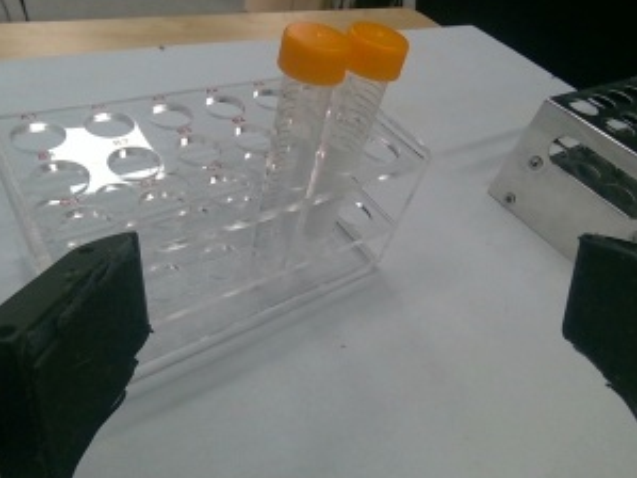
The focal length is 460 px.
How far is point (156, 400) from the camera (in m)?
0.18
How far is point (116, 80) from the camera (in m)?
0.32
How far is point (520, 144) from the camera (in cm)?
29.0
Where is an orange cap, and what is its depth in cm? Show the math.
Location: (314, 48)
Endpoints: (280, 46), (347, 60)
Apparent span = sqrt((347 - 280)**2 + (60 - 46)**2) = 68 px
Physical span ~ 2.0 cm
Distance = focal length * physical span / apparent span = 460 * 2.0 / 68 = 13.5 cm
